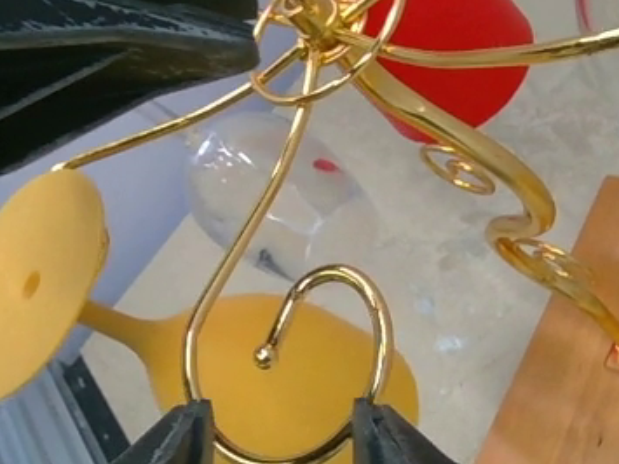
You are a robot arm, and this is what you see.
The camera is separated from the surface at [203, 433] by 12cm.
Weighing the surface at [79, 266] against the surface at [436, 402] for camera distance, the nearer is the surface at [79, 266].
The surface at [79, 266] lies at a distance from the surface at [417, 189] of about 42cm.
The estimated depth of the surface at [49, 91] from the camera is 18cm.
Looking at the surface at [107, 442] and the surface at [380, 241], the one further back is the surface at [107, 442].
The surface at [107, 442] lies at a distance from the surface at [203, 433] of about 62cm.
